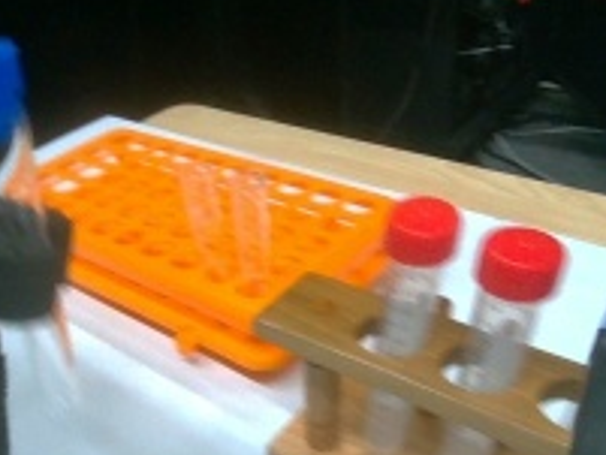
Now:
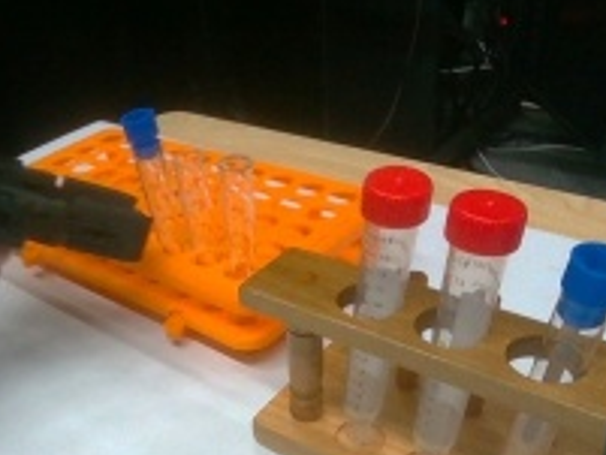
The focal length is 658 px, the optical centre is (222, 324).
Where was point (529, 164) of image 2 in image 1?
[548, 147]
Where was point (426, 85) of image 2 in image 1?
[444, 68]
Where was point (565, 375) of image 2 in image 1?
hidden
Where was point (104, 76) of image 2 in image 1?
[114, 62]
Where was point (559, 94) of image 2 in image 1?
[581, 75]
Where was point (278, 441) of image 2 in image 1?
out of view
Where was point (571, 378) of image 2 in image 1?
out of view
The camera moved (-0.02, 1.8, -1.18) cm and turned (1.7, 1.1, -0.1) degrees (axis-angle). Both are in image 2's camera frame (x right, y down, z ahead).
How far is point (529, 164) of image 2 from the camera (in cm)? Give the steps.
Match in image 1: (548, 147)
Lens distortion: small
With the camera's turn undone = (548, 147) rotated by (-1.7, -1.1, 0.1) degrees = (530, 170)
Disparity in y = 170 − 164 = 6 px, too small to triangulate
Depth ≈ 184.4 cm
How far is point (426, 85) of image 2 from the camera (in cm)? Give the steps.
Match in image 1: (444, 68)
Lens distortion: small
With the camera's turn undone = (444, 68) rotated by (-1.7, -1.1, 0.1) degrees = (428, 92)
Disparity in y = 92 − 85 = 7 px, too small to triangulate
Depth ≈ 154.4 cm
